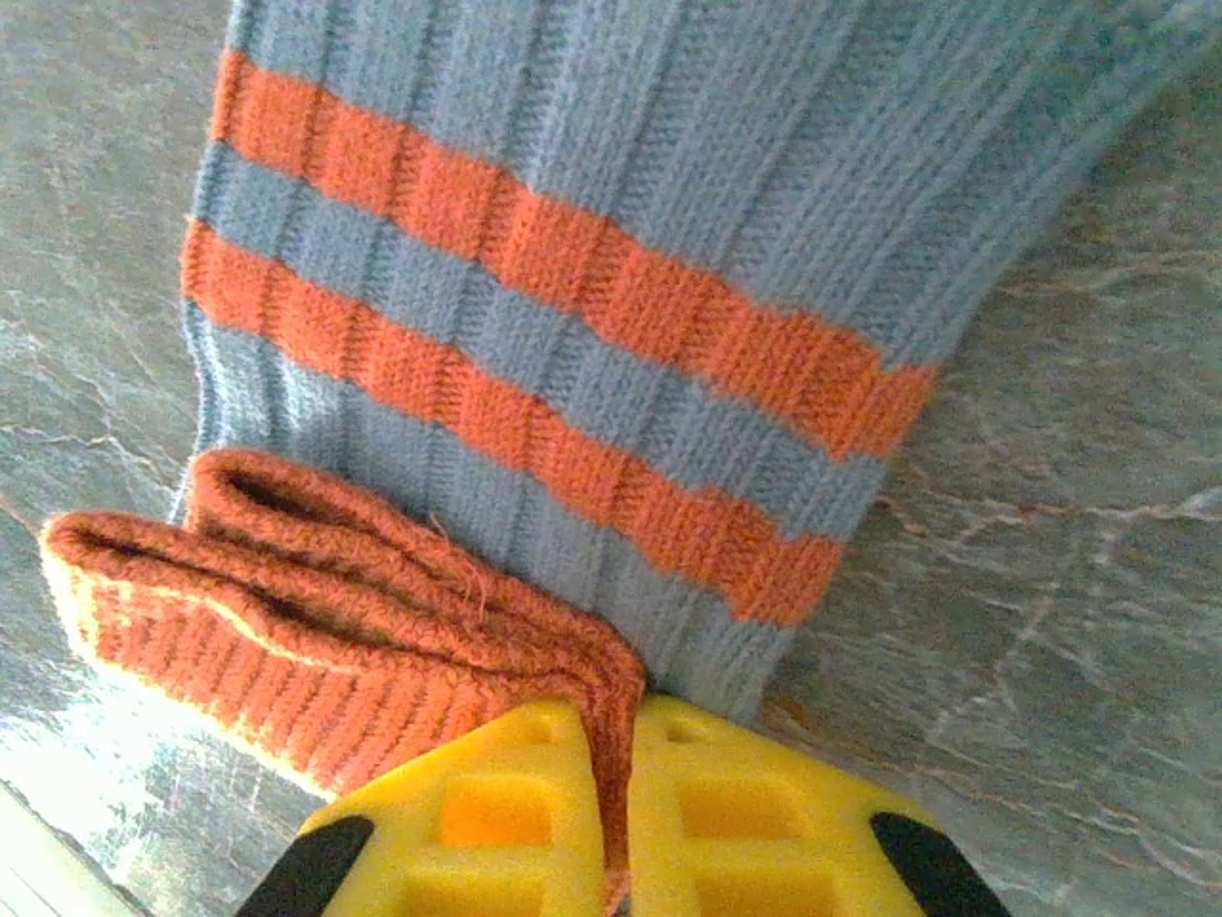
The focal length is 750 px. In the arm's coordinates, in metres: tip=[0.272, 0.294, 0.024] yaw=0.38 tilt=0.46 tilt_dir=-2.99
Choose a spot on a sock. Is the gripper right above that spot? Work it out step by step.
Sock: pixel (340, 640)
Where the gripper would land: (647, 695)
Gap right in the picture ≈ -0.029 m
Gap up in the picture ≈ 0.015 m
Picture right, in the arm's axes = (cos(yaw), sin(yaw)) = (cos(0.38), sin(0.38)) = (0.929, 0.371)
Picture up, in the arm's axes = (-sin(yaw), cos(yaw)) = (-0.371, 0.929)
Move = gap right × picture right + gap up × picture up = -0.029 × (0.929, 0.371) + 0.015 × (-0.371, 0.929) = (-0.033, 0.003) m
Target = tip + move = (0.272, 0.294) + (-0.033, 0.003) = (0.239, 0.297) m
Distance to move = √((-0.033)² + 0.003²) = 0.033 m
Lined up (within 0.02 m)? 0.033 ≥ 0.02, so no
